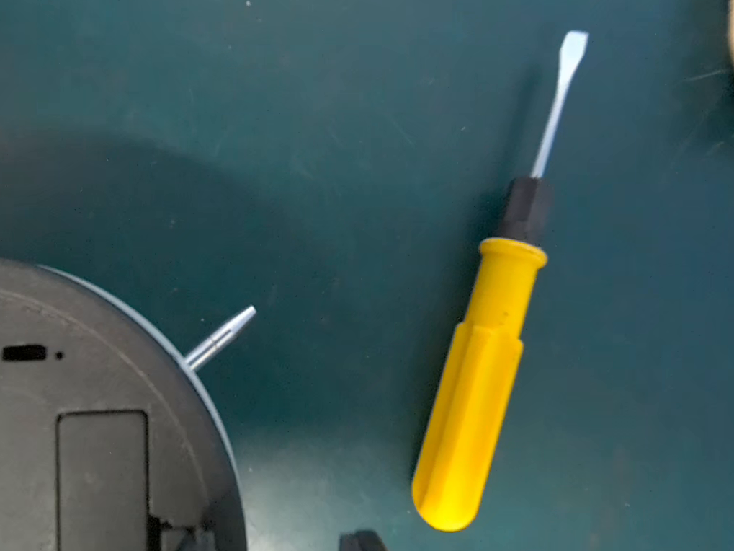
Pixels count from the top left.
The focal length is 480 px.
- depth reading for the point at (271, 466): 5.6 inches
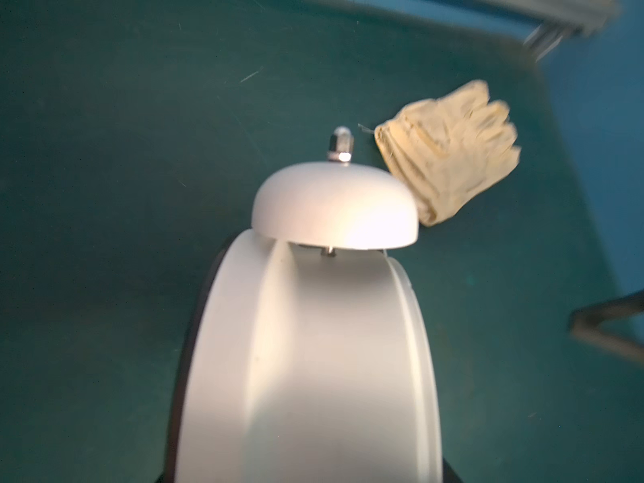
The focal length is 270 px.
- depth reading for the point at (140, 51): 9.5 inches
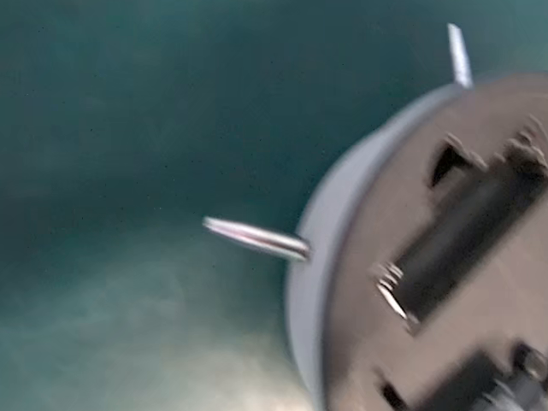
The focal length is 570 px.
- depth reading for the point at (365, 325): 4.8 inches
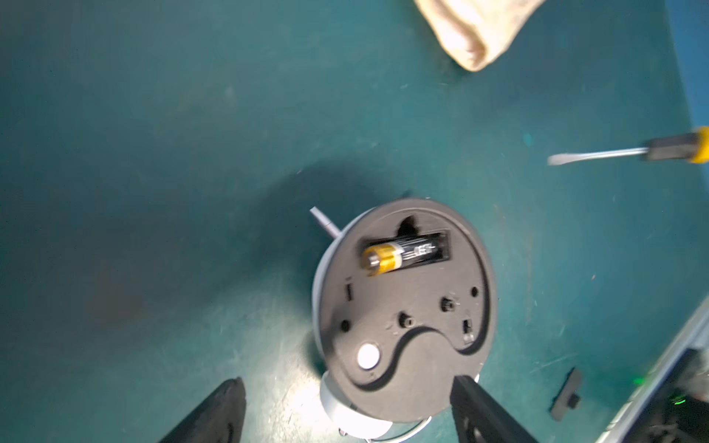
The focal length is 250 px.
- depth reading for the point at (570, 61): 10.3 inches
